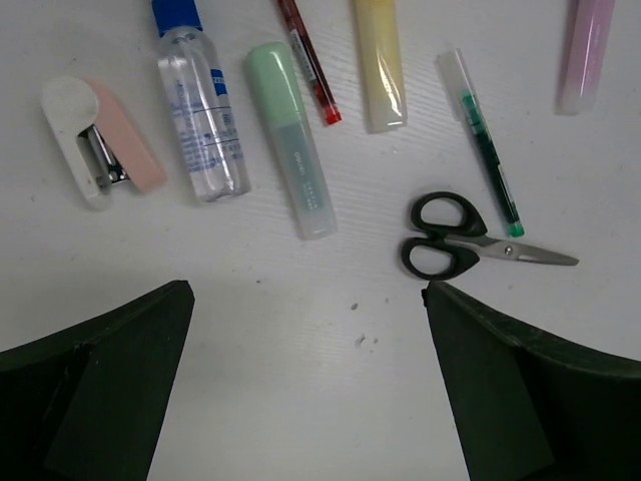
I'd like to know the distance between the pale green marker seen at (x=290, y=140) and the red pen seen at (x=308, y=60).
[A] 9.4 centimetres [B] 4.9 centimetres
B
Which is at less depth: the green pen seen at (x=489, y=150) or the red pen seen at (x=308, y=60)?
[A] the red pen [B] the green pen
A
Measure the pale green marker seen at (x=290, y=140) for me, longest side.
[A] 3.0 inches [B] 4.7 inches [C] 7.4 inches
B
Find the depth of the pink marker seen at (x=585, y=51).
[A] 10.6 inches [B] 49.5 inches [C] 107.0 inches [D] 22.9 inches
A
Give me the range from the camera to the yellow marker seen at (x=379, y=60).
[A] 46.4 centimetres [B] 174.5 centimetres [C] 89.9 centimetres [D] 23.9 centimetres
D
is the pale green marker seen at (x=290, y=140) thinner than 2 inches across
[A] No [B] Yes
B
